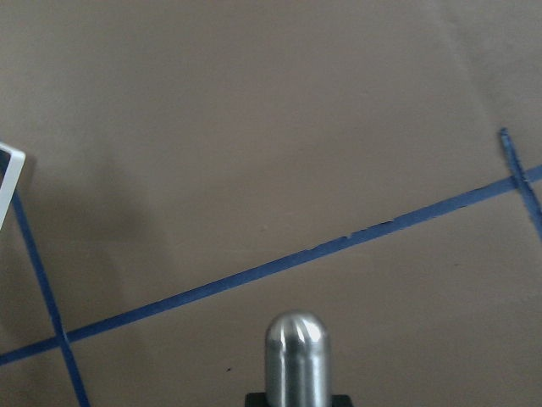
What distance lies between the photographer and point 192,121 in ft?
1.04

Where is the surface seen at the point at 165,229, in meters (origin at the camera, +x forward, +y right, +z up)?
(0.321, -0.086, -0.019)

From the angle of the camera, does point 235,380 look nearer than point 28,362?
Yes

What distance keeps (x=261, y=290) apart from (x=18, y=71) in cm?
28.2

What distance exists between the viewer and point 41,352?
0.34 m

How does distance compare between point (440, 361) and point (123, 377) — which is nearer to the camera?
point (440, 361)

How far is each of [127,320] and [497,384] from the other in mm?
287

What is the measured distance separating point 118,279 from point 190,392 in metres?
0.11

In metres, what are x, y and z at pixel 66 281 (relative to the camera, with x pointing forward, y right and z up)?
(0.333, -0.173, -0.064)

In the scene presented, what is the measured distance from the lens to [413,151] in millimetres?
294

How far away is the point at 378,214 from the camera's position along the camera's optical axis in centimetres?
29.7

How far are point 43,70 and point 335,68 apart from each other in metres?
0.25

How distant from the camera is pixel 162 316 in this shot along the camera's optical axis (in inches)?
12.60

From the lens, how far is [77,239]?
13.06 inches

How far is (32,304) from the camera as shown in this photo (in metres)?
0.34

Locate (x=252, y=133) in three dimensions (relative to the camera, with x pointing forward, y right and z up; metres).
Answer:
(0.311, -0.015, 0.057)

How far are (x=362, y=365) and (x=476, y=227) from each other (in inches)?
5.21

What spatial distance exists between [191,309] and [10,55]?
27.1cm

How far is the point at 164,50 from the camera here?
323mm

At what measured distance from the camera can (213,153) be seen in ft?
1.04

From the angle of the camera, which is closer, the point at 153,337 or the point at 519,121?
the point at 519,121
